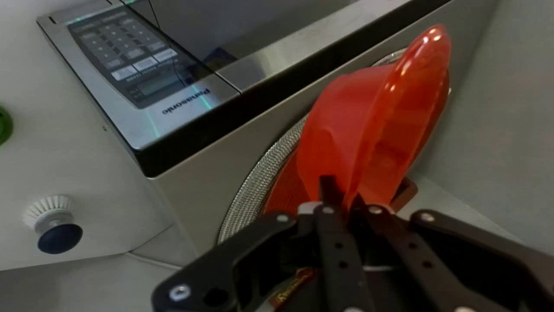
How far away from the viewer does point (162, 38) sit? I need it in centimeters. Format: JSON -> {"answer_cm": 31.5}
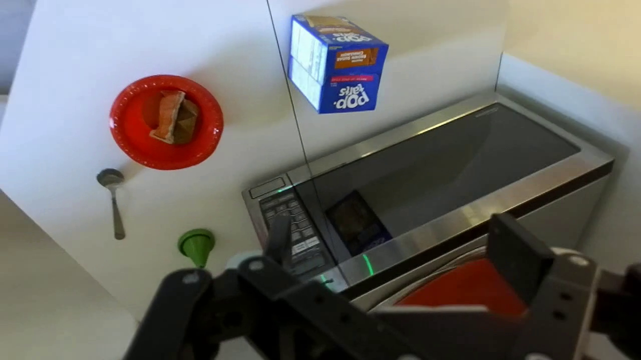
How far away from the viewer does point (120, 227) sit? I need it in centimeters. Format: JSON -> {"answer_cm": 64.4}
